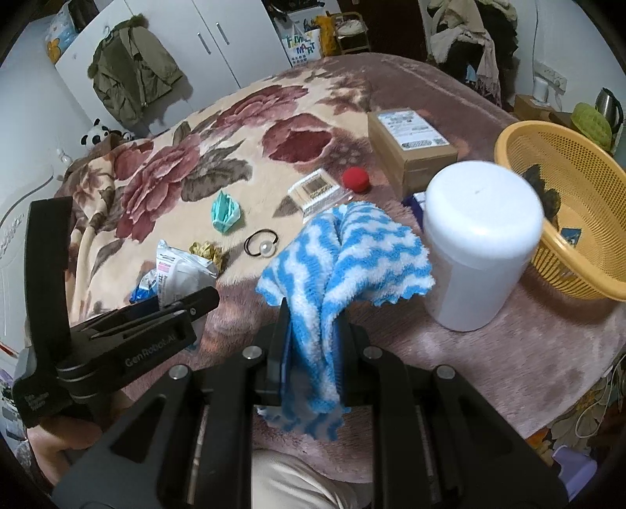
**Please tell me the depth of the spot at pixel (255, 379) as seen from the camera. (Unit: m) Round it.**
Somewhere near 0.07 m.

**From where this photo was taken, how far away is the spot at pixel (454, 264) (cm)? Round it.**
It's about 14 cm away.

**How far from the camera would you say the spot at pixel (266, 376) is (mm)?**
The camera is 68 mm from the spot at pixel (266, 376).

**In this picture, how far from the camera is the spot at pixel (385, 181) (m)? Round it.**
Estimated at 0.37 m.

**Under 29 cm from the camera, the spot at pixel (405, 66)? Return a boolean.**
False

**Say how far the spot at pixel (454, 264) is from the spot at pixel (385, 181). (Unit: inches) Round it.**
Looks like 10 in.

